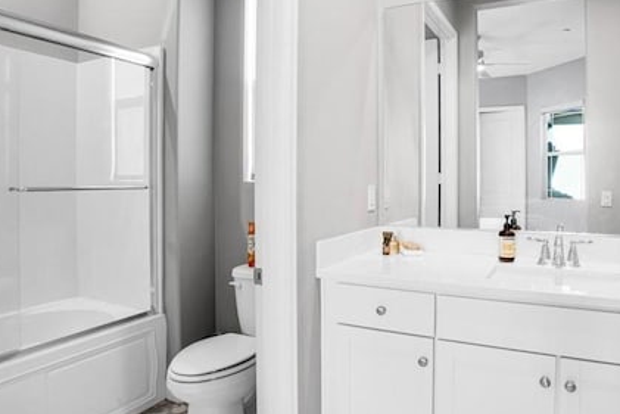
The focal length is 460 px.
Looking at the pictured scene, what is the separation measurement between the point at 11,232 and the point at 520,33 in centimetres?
258

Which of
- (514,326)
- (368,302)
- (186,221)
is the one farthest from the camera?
(186,221)

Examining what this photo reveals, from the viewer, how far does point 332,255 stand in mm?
1735

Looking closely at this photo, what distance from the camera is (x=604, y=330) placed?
120cm

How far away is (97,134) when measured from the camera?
2.66m

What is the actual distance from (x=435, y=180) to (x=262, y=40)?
100cm

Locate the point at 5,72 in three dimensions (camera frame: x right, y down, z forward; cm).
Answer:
(-141, -64, 231)

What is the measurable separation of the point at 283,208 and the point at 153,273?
1.41 meters

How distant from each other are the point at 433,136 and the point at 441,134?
0.11ft

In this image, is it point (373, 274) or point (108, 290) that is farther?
point (108, 290)

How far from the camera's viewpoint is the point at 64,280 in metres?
2.84

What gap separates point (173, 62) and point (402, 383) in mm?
2059

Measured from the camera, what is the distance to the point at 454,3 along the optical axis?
1.91 meters

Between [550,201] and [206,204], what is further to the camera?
[206,204]

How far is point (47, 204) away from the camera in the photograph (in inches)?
102

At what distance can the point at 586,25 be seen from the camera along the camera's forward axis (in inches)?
65.5

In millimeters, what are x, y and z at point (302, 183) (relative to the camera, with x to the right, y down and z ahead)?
(-19, -84, 1582)

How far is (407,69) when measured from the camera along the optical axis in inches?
82.0

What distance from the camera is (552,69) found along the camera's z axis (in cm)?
173

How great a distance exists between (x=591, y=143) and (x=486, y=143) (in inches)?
16.3

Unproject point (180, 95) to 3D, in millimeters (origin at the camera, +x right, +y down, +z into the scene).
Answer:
(-709, -631, 2629)

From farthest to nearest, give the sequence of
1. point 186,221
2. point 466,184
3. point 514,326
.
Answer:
point 186,221, point 466,184, point 514,326

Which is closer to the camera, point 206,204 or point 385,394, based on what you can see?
point 385,394
